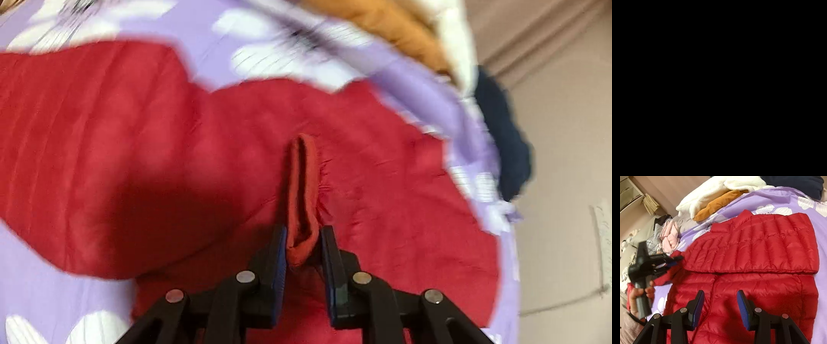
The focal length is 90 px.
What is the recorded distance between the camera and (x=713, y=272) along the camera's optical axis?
0.223 meters

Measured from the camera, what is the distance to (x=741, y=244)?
0.674ft

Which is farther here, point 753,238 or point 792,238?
point 753,238

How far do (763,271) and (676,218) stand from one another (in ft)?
4.433

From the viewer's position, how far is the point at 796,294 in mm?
97

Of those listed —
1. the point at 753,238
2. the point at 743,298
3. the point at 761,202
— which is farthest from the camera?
the point at 761,202

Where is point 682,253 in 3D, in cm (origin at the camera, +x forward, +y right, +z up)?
(38.0, -17.5, 3.2)

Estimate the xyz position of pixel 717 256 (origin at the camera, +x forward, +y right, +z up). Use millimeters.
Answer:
(230, -14, 9)

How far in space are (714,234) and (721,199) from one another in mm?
216

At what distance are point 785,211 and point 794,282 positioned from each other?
29.4 centimetres

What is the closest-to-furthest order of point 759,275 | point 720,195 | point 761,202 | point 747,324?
point 747,324, point 759,275, point 761,202, point 720,195

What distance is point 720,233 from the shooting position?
0.336m

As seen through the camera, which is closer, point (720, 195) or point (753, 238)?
point (753, 238)

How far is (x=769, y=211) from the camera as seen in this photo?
306mm

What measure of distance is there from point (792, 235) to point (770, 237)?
4.8 cm

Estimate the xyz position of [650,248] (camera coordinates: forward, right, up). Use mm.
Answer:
(856, -858, 152)

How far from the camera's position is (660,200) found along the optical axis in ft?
3.594

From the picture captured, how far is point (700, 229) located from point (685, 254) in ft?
0.827

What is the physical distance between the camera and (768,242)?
164mm

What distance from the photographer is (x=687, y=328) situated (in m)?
0.059

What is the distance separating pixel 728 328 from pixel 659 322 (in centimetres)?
10.7

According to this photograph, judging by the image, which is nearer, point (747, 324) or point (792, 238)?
point (747, 324)

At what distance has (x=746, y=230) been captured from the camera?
238 mm
